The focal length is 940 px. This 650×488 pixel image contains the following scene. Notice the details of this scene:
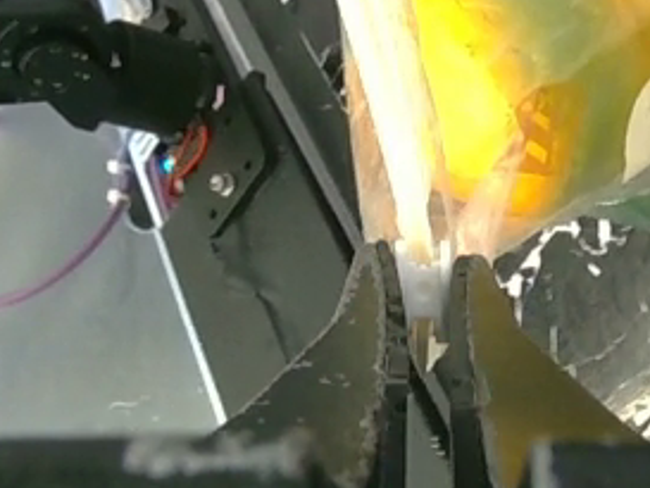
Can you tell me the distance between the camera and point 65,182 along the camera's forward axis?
2.429 ft

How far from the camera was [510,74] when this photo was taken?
19.2cm

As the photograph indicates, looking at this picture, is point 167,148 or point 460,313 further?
point 167,148

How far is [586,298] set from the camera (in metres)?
0.366

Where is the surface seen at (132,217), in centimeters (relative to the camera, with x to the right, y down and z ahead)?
(-12.8, -1.9, 65.1)

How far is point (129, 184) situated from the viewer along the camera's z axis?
2.165 feet

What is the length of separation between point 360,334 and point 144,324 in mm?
527

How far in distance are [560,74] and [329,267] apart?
0.298 metres

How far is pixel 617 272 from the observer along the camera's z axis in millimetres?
356

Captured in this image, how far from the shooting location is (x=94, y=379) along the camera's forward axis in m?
0.657

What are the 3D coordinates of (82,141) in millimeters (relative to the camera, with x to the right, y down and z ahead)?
(-182, -79, 730)

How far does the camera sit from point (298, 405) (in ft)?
0.284

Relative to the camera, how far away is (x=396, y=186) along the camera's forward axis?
142mm

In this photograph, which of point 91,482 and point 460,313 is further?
point 460,313

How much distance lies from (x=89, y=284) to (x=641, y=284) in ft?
1.450

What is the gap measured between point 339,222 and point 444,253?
1.172 feet

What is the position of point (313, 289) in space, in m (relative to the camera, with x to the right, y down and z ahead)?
(-0.005, 0.023, 0.492)

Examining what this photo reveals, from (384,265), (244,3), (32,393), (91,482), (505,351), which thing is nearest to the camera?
(91,482)

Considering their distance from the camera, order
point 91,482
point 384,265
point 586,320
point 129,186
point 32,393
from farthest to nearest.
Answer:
point 32,393
point 129,186
point 586,320
point 384,265
point 91,482

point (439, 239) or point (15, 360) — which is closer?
point (439, 239)

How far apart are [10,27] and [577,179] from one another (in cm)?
36.9

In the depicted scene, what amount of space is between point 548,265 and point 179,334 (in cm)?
27.3

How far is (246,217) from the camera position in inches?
21.55
